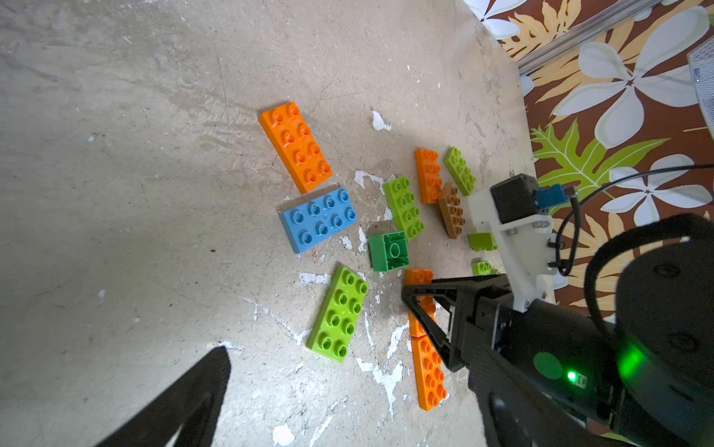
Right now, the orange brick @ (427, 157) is 258 millimetres from the gripper tips.
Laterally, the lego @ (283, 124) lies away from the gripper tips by 54 millimetres to the left.
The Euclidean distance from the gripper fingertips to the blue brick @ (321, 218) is 121 millimetres.
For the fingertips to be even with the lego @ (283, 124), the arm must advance 141 millimetres.
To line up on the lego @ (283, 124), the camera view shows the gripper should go up.
